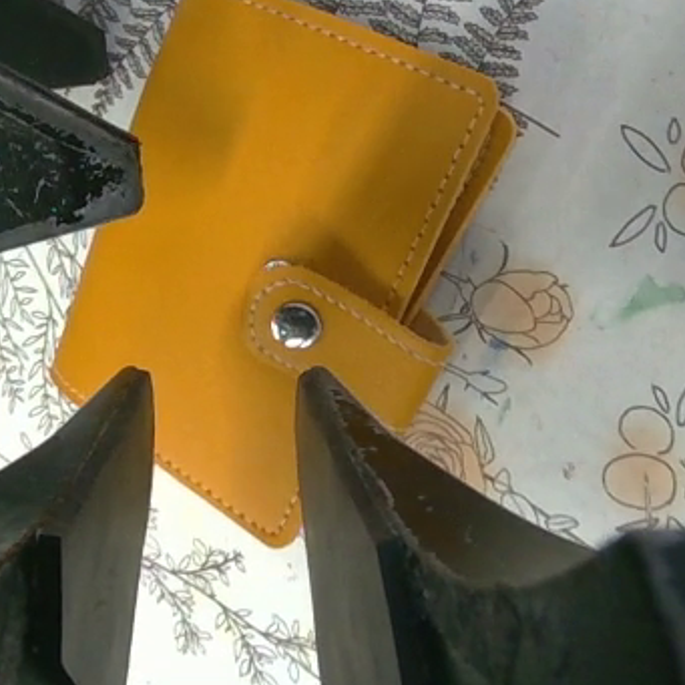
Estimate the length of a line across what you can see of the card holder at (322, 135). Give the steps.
True span ≈ 10.4 cm
Opposite edges: (192, 487), (371, 31)
Apparent span = √((371 - 192)² + (487 - 31)²) = 490 px
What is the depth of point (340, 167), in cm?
16.6
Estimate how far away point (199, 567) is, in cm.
21.7
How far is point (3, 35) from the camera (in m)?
0.200
